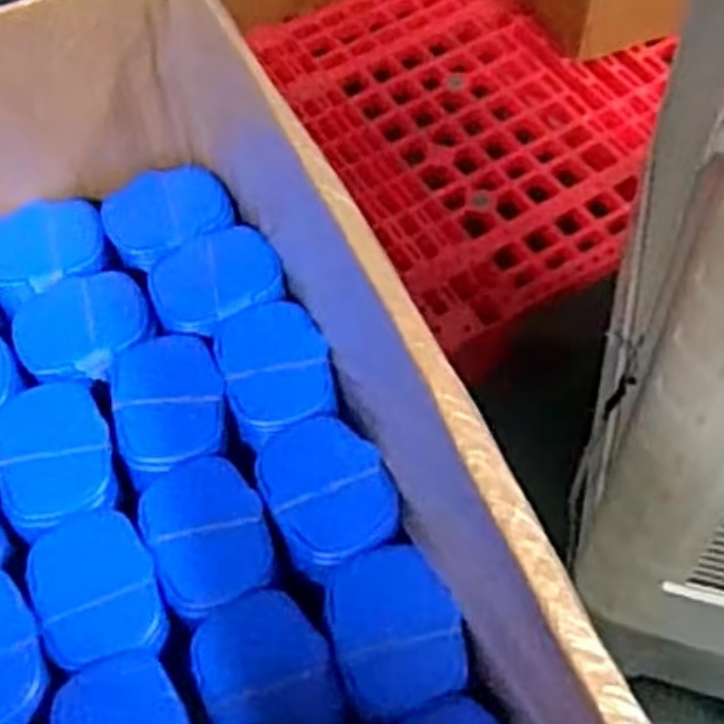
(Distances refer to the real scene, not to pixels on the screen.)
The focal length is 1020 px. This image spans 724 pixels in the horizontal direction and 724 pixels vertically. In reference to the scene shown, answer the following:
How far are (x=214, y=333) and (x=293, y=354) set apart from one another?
50 millimetres

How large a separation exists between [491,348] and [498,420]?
95 millimetres

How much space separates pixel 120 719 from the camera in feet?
1.722

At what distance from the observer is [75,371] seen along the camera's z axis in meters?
0.610

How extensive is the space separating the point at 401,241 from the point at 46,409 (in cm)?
94.7

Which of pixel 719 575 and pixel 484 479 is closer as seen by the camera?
pixel 484 479

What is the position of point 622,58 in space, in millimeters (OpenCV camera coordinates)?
(429, -501, 1651)

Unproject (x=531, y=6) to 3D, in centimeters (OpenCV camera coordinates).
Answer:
(29.2, -61.0, 170.2)

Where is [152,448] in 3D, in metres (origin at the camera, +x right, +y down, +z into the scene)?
(-0.120, 0.048, 0.586)

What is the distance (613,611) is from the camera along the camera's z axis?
0.977 m

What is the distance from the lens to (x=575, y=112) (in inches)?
63.86

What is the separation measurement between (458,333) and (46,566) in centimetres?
90.3

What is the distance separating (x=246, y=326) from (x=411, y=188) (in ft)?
3.158

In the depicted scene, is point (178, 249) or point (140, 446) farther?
point (178, 249)

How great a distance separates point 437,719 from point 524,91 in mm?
1328

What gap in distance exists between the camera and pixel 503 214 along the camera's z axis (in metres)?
1.517

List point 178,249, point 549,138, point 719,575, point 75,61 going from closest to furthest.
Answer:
point 75,61, point 178,249, point 719,575, point 549,138

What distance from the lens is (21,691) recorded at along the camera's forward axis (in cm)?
52.9

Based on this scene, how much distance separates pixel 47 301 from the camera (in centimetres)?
62.2

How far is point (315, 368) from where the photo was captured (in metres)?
0.608

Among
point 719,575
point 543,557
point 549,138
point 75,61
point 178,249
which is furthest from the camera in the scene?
point 549,138

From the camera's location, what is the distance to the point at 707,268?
60.9 cm
